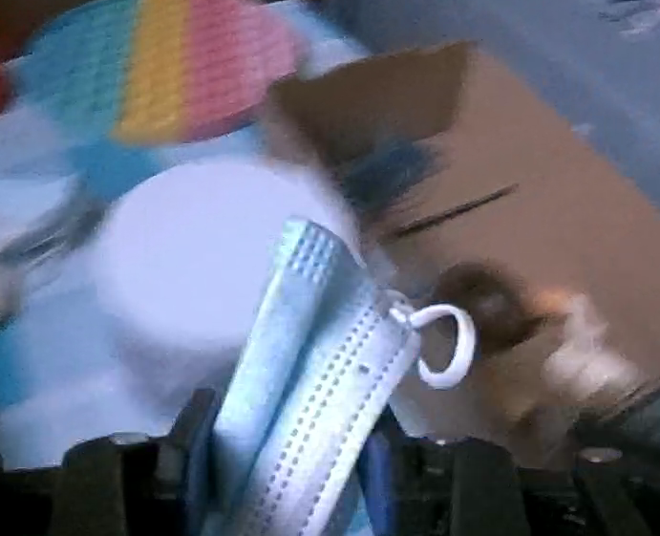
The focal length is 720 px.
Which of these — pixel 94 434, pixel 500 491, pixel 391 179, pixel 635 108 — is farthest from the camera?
pixel 635 108

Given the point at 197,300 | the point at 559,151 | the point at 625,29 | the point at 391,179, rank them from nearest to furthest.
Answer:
the point at 197,300 < the point at 559,151 < the point at 391,179 < the point at 625,29

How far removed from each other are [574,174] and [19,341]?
0.28 m

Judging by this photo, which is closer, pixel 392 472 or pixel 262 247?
pixel 392 472

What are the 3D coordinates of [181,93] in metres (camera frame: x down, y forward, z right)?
(-0.110, 0.433, -0.093)

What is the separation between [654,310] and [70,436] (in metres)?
0.27

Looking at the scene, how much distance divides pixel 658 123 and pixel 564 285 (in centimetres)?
43.4

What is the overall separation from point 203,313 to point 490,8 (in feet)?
2.40

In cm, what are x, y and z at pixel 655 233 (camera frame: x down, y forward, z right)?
(-1.4, 30.0, 14.8)

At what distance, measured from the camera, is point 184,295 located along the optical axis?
24.6 cm

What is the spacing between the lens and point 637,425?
26.3 cm

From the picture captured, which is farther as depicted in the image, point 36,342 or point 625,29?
point 625,29

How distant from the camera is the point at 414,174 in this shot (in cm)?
39.2

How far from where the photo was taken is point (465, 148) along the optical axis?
414mm

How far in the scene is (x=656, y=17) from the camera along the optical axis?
2.805 ft

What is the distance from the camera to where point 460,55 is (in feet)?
1.27

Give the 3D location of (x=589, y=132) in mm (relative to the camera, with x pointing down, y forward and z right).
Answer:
(-150, 756, 294)

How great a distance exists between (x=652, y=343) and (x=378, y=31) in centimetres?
84.7

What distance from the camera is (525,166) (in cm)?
37.6

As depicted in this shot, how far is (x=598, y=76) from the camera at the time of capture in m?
0.74

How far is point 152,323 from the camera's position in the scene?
0.780ft

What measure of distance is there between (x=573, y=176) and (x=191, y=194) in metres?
0.19
